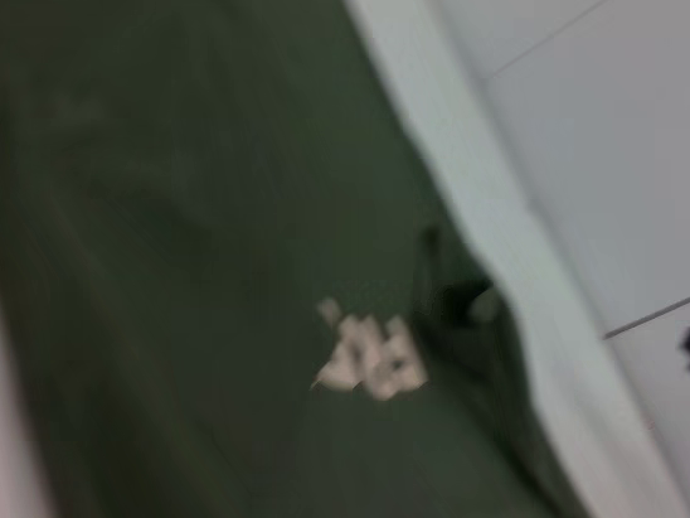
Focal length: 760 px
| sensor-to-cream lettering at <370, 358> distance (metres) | 0.44 |
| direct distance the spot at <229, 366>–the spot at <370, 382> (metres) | 0.12 |
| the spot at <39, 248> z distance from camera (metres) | 0.27 |
